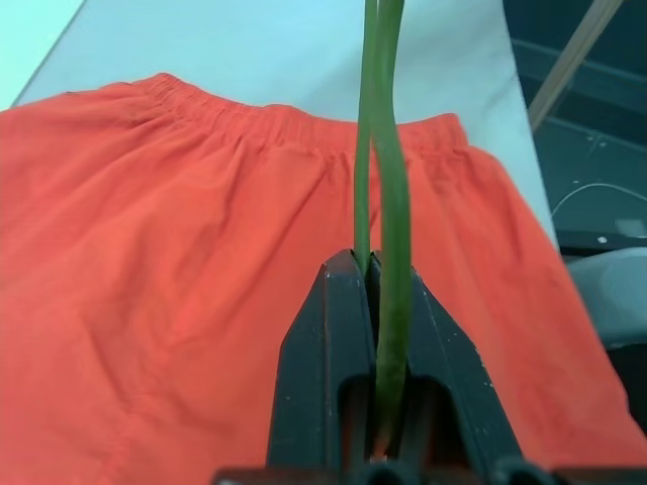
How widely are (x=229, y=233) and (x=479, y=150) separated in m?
0.16

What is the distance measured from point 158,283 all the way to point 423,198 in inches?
6.03

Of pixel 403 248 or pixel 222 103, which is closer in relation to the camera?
pixel 403 248

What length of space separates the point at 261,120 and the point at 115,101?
9.5 cm

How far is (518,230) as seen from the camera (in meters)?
0.22

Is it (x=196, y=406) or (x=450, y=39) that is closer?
(x=196, y=406)

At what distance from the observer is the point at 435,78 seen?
1.053 ft

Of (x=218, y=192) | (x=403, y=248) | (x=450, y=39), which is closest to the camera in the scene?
(x=403, y=248)

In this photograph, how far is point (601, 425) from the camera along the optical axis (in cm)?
17.1

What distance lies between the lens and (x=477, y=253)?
0.23m

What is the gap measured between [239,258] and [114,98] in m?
0.15

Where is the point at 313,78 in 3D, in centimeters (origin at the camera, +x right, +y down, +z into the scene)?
(-0.7, -13.3, 32.3)

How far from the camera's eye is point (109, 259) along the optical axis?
20.7 cm

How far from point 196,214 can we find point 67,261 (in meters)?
0.07

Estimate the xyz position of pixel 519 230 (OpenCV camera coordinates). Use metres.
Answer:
(0.109, -0.007, 0.222)

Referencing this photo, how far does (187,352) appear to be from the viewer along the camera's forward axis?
0.651 ft

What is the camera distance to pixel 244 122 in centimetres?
26.4

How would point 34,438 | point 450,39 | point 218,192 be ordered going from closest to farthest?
point 34,438, point 218,192, point 450,39

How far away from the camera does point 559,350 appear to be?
0.642ft

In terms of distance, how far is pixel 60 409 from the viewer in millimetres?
178

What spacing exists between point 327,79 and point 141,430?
0.898 feet

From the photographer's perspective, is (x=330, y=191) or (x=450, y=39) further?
(x=450, y=39)

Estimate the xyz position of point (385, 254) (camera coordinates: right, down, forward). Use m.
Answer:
(0.010, 0.002, 0.067)
